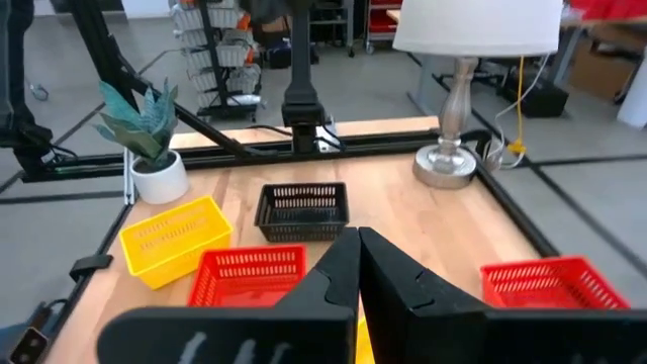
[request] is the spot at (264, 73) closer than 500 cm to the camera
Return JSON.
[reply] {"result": true}
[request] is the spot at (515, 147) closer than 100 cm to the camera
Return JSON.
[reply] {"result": false}
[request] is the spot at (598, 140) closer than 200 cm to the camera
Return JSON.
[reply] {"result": false}
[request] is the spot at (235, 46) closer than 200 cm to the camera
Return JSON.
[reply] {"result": false}
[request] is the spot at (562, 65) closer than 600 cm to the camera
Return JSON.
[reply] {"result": true}
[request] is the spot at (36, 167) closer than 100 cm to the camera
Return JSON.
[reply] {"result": true}
